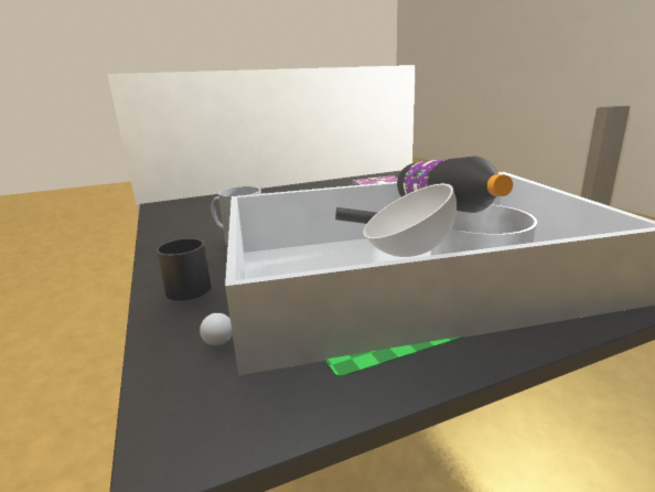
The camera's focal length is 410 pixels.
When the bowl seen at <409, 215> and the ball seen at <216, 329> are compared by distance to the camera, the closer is the ball.
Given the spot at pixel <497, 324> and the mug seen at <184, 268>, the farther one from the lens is the mug seen at <184, 268>.
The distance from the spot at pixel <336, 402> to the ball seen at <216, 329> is 0.186m.
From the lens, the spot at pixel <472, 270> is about 0.513m away.
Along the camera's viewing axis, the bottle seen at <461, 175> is 0.616m out.
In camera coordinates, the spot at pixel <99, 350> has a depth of 1.643m.
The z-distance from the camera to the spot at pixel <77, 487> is 1.082m.
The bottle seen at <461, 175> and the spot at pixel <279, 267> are 0.364m apart.
